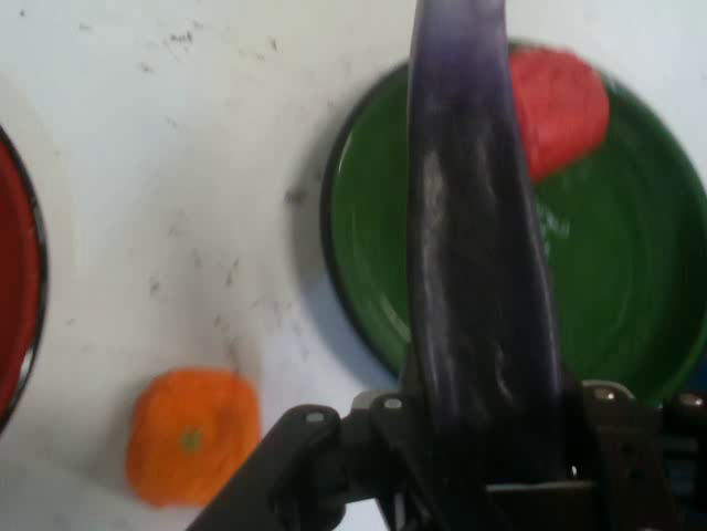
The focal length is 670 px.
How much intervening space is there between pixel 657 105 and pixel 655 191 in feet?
0.260

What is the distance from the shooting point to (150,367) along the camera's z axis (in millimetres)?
312

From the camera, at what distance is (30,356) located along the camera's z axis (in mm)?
276

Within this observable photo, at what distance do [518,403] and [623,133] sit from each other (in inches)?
11.17

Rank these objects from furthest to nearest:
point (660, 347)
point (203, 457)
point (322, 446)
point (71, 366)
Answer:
point (660, 347)
point (71, 366)
point (203, 457)
point (322, 446)

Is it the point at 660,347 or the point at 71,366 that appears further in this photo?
the point at 660,347

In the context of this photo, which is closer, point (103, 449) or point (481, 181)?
point (481, 181)

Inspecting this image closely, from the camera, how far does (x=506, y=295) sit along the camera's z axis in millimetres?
151

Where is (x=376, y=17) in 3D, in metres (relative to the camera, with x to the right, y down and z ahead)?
(0.013, -0.144, 0.390)

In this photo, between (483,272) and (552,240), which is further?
(552,240)

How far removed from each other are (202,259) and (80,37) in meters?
0.130

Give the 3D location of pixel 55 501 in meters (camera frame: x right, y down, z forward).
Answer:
(-0.128, 0.102, 0.290)

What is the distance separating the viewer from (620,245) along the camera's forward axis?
380 mm

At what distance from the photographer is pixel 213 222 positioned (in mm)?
335

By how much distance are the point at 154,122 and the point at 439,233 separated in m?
0.232

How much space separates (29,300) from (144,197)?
77 mm

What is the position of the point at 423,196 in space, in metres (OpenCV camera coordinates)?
(0.016, -0.016, 0.157)

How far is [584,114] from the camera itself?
1.098 ft

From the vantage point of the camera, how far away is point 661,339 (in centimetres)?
35.8

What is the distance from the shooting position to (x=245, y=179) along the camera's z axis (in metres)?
0.345

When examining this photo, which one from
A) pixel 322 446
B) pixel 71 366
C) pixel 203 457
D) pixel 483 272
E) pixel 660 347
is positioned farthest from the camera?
pixel 660 347

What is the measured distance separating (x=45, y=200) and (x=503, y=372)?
0.253m

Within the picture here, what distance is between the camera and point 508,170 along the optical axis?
0.517ft
